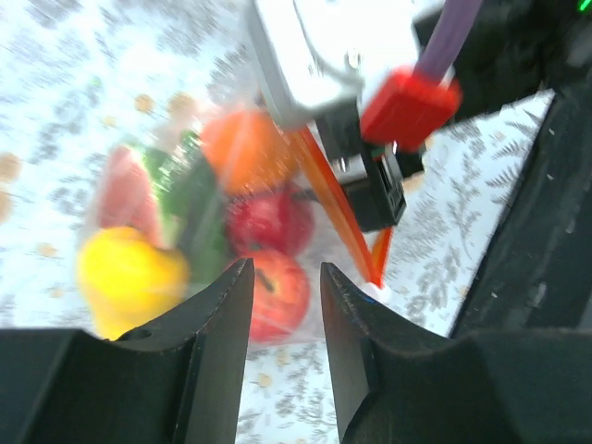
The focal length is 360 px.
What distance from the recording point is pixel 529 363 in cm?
3.2

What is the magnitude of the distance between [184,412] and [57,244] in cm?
35.1

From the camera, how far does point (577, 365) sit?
3.2 cm

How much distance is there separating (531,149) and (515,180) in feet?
0.135

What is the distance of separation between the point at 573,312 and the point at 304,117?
431 mm

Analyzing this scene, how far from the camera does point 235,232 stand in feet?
0.847

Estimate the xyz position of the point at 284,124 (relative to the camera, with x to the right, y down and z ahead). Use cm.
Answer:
(-0.1, -3.2, 11.7)

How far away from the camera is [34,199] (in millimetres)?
347

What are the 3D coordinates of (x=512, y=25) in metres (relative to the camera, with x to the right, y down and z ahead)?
(0.090, -0.080, 0.144)

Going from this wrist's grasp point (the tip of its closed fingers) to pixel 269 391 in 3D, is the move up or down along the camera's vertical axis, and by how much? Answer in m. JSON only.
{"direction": "down", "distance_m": 0.145}

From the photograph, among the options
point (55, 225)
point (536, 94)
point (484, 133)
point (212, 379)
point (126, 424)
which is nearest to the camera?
point (126, 424)

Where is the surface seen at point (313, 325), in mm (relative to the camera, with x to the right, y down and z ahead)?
(24, 99, 361)

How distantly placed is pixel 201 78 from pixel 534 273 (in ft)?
1.338

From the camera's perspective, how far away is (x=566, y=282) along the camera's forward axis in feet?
1.274

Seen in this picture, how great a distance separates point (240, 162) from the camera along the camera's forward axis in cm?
24.4

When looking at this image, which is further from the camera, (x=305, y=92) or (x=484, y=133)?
(x=484, y=133)

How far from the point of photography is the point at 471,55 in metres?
0.153

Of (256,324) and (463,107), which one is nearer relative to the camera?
(463,107)

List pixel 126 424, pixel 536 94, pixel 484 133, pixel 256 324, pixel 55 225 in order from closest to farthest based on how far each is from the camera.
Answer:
pixel 126 424 → pixel 536 94 → pixel 256 324 → pixel 55 225 → pixel 484 133

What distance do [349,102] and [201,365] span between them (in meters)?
0.081

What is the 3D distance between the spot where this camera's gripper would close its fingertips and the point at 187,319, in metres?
0.069

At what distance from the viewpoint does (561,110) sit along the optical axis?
40.3 cm

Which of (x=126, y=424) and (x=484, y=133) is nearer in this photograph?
(x=126, y=424)

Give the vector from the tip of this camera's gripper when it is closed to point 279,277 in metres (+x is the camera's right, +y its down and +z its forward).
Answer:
(-0.005, 0.017, 0.097)

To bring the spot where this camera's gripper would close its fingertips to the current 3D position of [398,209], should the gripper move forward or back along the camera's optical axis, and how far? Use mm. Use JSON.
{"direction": "forward", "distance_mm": 24}

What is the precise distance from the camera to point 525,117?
0.398m

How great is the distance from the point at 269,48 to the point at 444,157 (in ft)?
1.085
